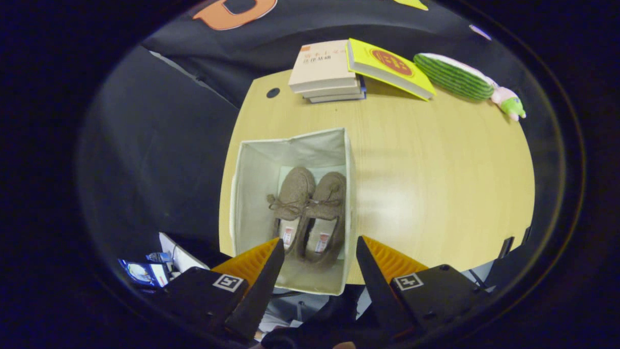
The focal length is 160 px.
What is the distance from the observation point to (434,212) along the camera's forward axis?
0.928 ft

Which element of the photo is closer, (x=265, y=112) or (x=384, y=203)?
(x=384, y=203)

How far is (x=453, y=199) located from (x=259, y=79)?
911 mm

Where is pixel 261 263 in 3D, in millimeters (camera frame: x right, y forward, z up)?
(-37, 101, -75)

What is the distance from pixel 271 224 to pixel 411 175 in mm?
353

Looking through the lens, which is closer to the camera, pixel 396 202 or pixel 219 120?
pixel 396 202

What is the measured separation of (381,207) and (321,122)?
11.74 inches

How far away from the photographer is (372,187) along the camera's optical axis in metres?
0.351

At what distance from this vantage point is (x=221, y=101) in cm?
76.2

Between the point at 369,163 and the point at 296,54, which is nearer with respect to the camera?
the point at 369,163

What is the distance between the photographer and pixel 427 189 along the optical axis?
0.303 metres

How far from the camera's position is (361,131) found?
39.3cm

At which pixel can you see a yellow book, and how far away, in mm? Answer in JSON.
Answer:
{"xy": [390, 67], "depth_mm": 281}

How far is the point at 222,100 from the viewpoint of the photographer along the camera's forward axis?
0.763m

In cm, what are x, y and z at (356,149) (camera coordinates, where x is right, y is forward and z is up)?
(11.2, 38.4, 7.1)

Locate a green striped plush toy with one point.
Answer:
(462,80)

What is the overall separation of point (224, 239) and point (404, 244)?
535mm

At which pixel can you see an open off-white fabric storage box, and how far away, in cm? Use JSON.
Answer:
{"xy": [253, 192], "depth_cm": 31.5}

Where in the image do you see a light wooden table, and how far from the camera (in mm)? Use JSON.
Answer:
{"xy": [436, 192], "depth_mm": 292}

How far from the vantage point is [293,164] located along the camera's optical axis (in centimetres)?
38.1

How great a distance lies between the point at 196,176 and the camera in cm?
77.6
